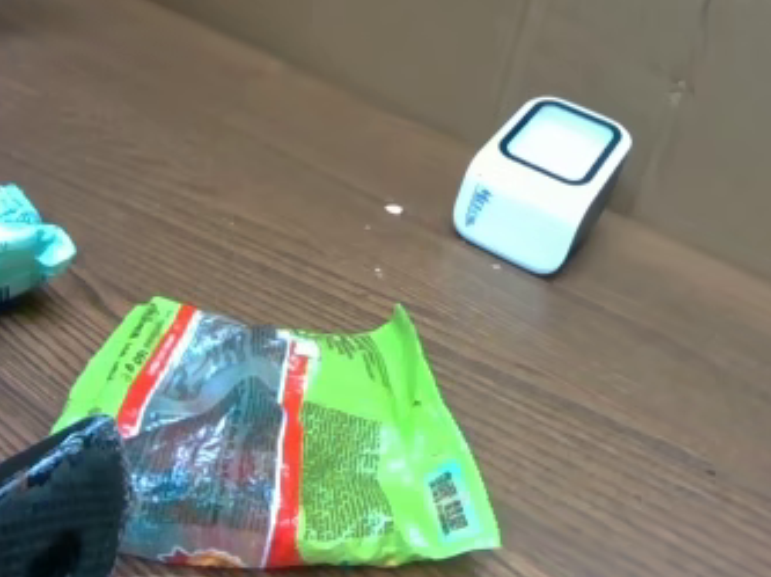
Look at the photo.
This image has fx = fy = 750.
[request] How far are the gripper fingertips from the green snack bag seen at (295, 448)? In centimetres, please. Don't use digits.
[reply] twenty-two centimetres
